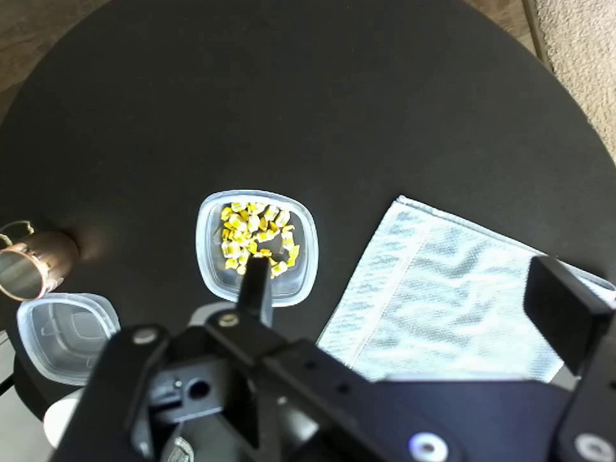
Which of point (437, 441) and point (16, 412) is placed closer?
point (437, 441)

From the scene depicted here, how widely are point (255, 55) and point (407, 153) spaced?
0.771ft

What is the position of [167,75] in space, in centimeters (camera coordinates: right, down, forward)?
(-19.1, -21.1, 64.1)

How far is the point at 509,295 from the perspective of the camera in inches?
26.16

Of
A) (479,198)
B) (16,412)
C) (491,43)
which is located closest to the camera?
(491,43)

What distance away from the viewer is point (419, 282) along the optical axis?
2.243 ft

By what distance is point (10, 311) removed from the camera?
859 mm

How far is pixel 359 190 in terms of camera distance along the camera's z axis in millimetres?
647

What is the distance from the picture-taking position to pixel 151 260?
75.5 centimetres

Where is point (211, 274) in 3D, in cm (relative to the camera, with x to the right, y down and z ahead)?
(-14.6, 6.6, 71.6)

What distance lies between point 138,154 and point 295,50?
0.28m

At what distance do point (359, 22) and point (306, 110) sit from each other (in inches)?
4.91

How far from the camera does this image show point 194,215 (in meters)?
0.71

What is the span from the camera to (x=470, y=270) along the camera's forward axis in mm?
664

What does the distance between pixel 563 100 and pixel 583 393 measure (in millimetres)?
580

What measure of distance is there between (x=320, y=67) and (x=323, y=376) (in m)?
0.56

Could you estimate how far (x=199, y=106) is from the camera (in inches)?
25.50

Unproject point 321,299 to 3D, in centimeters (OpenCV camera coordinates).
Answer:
(2.1, 10.5, 72.3)

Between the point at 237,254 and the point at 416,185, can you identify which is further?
the point at 237,254

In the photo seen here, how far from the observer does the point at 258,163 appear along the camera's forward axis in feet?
2.17

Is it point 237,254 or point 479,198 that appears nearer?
point 479,198

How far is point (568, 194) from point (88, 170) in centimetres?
67.8

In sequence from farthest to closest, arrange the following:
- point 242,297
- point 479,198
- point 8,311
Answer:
point 8,311 > point 479,198 > point 242,297
